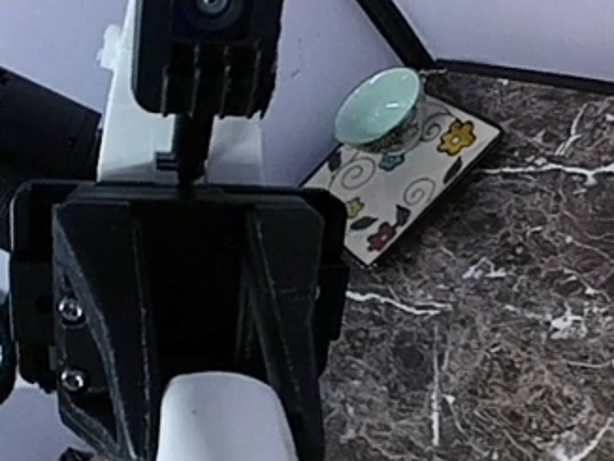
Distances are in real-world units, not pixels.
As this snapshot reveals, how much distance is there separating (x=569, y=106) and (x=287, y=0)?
0.37 metres

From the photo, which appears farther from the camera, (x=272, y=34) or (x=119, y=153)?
(x=119, y=153)

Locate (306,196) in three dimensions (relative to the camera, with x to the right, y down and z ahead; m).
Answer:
(0.000, -0.011, 0.201)

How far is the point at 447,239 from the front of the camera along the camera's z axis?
63.4 centimetres

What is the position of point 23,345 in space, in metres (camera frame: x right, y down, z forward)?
(-0.085, 0.035, 0.180)

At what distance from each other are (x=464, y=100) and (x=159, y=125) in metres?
0.63

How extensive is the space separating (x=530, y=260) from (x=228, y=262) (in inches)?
17.29

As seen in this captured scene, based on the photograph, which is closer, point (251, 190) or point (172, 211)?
point (172, 211)

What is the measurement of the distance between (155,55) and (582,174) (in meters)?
0.52

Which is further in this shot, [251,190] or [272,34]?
[251,190]

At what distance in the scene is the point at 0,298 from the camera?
295mm

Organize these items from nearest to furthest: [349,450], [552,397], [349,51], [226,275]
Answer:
[226,275], [552,397], [349,450], [349,51]

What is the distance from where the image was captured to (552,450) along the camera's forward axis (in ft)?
1.42

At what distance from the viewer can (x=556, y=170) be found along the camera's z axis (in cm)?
59.6

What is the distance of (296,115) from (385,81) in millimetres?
133

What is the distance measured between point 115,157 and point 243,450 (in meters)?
0.12

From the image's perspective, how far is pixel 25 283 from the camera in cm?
17.1

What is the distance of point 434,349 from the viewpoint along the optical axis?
560mm

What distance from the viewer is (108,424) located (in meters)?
0.14

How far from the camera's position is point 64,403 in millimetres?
164

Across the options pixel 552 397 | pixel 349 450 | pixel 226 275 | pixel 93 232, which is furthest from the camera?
pixel 349 450

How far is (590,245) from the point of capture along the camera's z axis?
1.713ft

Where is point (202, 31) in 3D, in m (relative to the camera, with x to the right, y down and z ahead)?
(-0.025, -0.049, 0.150)
